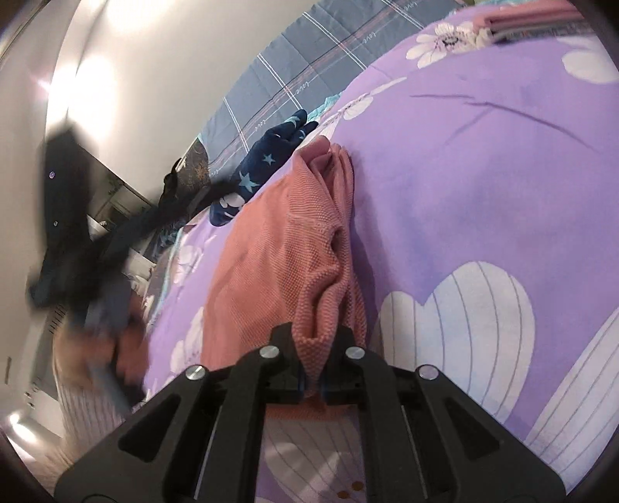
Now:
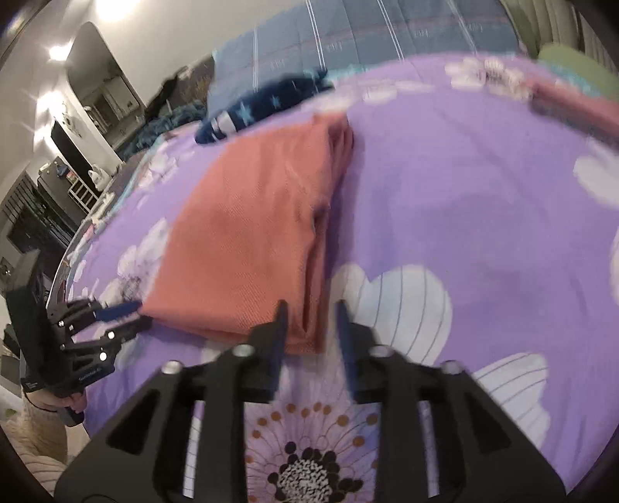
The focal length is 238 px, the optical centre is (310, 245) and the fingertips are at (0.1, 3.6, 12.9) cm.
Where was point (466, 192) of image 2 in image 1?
[484, 156]
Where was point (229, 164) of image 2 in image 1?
[242, 232]
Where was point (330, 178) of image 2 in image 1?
[334, 202]
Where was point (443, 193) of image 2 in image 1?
[461, 170]
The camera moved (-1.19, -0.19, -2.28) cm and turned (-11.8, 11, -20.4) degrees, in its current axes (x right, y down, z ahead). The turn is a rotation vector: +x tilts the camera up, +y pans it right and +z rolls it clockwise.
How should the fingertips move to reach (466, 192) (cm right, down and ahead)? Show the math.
Same point in image 1: (484, 156)
Lens distortion: too large to triangulate
Estimated depth ≈ 13.0 cm
Right of the camera ≈ 10.4 cm
Down from the camera ≈ -3.5 cm
From the fingertips = (right, down, depth) - fingertips = (10.4, -3.5, 13.0) - (0.1, 3.6, 12.9) = (10.3, -7.1, 0.1) cm
Between the fingers? no
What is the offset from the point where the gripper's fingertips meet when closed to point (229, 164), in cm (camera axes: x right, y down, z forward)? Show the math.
Same point in image 1: (242, 232)
Lens distortion: too large to triangulate
Estimated depth ≈ 26.2 cm
Right of the camera ≈ -9.6 cm
Down from the camera ≈ -9.6 cm
From the fingertips = (right, down, depth) - fingertips = (-9.6, -9.6, 26.2) - (0.1, 3.6, 12.9) = (-9.7, -13.2, 13.3) cm
Between the fingers? no
